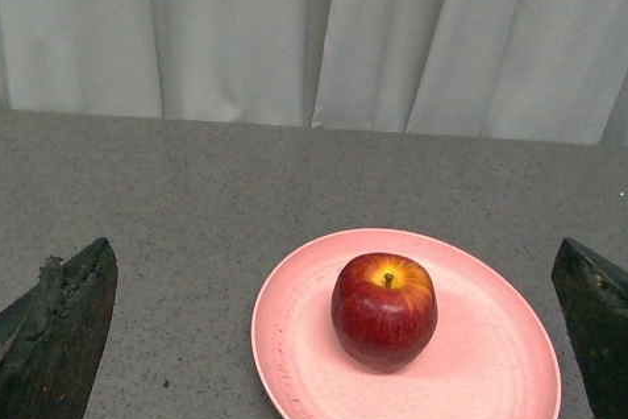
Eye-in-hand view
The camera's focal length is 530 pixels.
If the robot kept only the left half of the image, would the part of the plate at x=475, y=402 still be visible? no
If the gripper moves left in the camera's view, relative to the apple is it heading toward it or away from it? away from it
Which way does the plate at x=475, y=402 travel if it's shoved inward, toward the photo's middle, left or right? left
